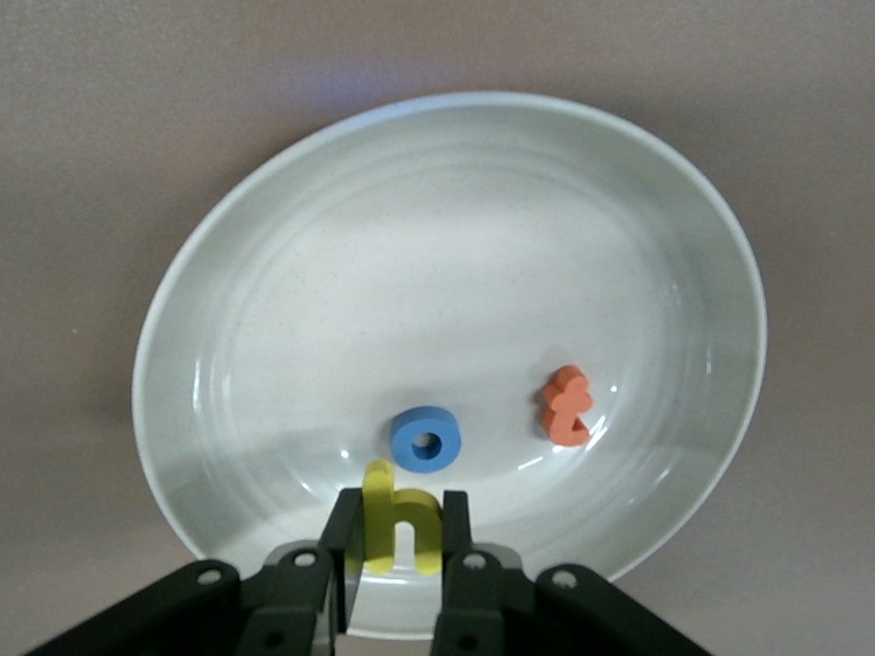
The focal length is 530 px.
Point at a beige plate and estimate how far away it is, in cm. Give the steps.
Position in the image: (451, 219)
Endpoints: (142, 329), (766, 339)
Size in pixels = √((766 − 142)² + (339 − 329)²) = 624 px
Real size ≈ 18.4 cm
Distance = focal length × real size / size in pixels = 530 × 18.4 / 624 = 15.6 cm
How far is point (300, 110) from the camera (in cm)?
14.4
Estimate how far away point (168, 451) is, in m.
0.160
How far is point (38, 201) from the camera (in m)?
0.143
